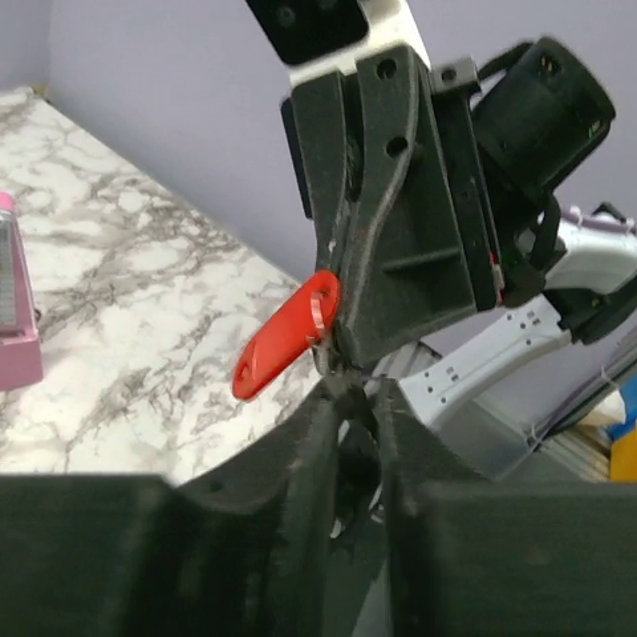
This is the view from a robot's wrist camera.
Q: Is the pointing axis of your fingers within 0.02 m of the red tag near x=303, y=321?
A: no
